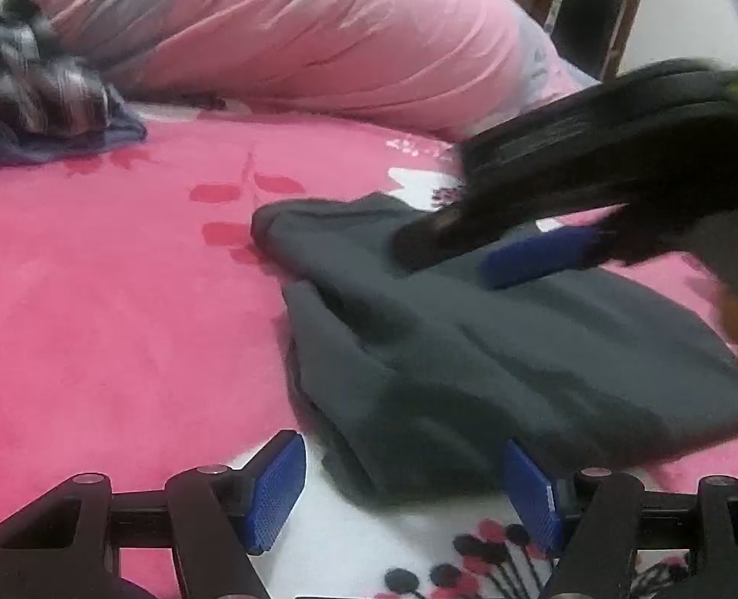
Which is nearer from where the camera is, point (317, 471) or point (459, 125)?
point (317, 471)

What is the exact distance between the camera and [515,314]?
0.30 meters

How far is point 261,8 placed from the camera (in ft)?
2.00

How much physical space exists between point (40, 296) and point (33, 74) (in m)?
0.26

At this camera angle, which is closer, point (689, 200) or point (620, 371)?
point (689, 200)

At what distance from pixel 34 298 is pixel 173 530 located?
20.1cm

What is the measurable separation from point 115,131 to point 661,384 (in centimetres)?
49.4

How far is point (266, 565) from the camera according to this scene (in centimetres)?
14.4

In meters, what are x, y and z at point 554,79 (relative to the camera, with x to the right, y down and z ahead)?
(0.339, -0.412, 0.963)

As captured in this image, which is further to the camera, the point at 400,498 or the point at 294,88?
the point at 294,88

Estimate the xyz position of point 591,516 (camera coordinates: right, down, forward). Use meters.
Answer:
(0.035, 0.035, 0.081)

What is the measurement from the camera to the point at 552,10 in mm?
2557

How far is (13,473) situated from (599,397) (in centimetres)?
24.2

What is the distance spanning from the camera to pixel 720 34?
4.895 feet

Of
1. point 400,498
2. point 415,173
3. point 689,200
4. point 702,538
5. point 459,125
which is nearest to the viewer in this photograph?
point 702,538

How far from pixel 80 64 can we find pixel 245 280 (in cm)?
37.4

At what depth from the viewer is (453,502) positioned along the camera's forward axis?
0.19m

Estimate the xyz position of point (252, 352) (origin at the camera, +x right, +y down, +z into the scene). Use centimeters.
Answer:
(-5.1, 2.3, 24.3)

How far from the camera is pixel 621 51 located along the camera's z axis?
1.95 m

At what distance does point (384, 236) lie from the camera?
338mm

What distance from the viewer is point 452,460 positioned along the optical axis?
0.626 feet

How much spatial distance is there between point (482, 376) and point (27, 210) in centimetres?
30.1

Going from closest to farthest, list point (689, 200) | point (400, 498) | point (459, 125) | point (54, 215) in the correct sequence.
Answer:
point (689, 200)
point (400, 498)
point (54, 215)
point (459, 125)
